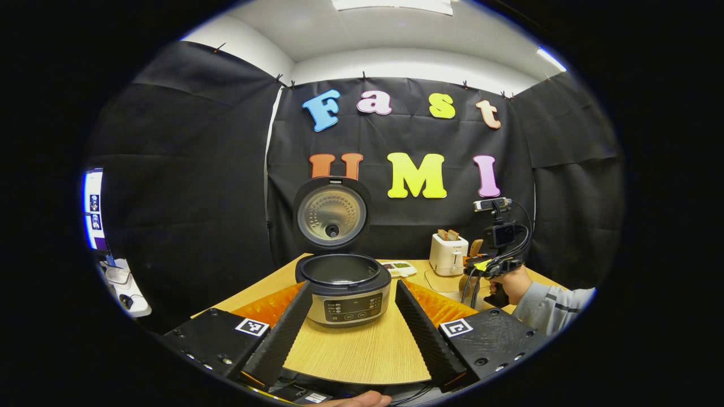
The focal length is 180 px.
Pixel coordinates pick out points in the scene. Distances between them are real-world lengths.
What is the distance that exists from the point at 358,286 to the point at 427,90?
1325 mm

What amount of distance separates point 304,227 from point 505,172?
3.723ft

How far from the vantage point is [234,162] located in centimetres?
82.8

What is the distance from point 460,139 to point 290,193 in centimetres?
110.3

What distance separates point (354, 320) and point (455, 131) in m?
1.167

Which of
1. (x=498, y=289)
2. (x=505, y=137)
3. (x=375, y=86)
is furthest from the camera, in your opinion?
(x=375, y=86)

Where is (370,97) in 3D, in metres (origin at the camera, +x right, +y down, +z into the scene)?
(0.068, -0.824, 1.024)

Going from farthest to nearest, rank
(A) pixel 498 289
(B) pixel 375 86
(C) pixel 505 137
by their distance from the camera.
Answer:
(B) pixel 375 86 > (C) pixel 505 137 > (A) pixel 498 289

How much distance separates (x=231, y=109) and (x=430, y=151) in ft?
4.112

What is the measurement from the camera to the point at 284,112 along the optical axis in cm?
106.3

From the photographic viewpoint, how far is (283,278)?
591 mm

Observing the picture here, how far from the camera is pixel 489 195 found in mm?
854

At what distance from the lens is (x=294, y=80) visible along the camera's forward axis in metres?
1.128

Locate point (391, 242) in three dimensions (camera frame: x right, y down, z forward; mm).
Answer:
(168, 235, 948)

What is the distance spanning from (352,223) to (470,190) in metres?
0.761

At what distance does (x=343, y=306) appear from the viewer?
1.026ft

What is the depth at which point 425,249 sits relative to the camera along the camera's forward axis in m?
0.912

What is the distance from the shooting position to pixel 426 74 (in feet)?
3.207

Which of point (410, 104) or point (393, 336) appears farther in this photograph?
point (410, 104)

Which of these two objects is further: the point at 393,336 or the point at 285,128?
the point at 285,128

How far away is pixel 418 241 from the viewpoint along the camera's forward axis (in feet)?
3.030

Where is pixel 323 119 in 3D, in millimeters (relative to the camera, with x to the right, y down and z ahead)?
(-242, -636, 1051)
